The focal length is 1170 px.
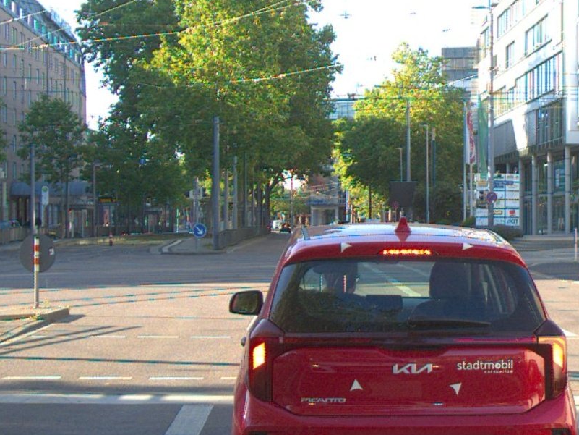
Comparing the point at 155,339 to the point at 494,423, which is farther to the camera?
the point at 155,339

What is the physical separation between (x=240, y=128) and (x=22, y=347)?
51518 millimetres

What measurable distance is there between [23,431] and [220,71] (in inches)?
2251

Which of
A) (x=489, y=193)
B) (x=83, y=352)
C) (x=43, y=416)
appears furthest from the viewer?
(x=489, y=193)

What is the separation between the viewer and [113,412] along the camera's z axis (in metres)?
9.46

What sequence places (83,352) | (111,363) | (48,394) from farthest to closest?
(83,352)
(111,363)
(48,394)

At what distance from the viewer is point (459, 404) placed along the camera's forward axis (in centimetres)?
507

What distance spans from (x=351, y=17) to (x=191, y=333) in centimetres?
2222

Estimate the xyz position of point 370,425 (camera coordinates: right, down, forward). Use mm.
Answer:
(349, 856, 5041)

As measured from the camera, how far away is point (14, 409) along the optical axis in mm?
9674

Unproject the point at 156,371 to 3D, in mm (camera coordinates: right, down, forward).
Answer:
(-1332, 1486, 12066)

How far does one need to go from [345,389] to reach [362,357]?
0.51ft

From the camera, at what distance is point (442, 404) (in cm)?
502

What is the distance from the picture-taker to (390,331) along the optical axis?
5.14 metres

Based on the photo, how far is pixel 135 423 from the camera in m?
8.97

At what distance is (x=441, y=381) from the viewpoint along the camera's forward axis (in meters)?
5.04

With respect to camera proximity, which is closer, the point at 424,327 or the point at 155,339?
the point at 424,327

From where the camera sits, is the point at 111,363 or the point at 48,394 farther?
the point at 111,363

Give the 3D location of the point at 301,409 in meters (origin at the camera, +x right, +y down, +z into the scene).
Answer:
(0.06, 0.79, 5.07)

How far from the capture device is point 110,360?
42.5 ft

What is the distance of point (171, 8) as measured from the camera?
8104cm

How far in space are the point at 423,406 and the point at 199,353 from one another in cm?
868

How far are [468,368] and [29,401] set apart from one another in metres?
5.88
